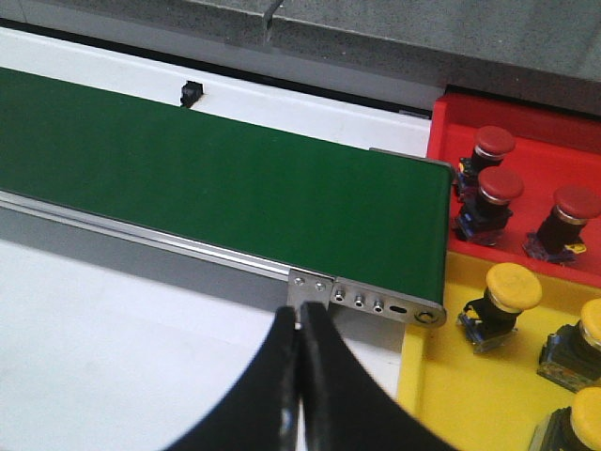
(1) Camera-to-pixel (18, 418) range? Give it in m.
Solution: Around 0.320 m.
(2) If I'm looking through this camera, how far away is pixel (16, 28)? Give it in m.
Solution: Around 0.683 m.
(3) Give an estimate of the distance between pixel (214, 409) and pixel (532, 157). Give it in m.
Solution: Around 0.558 m.
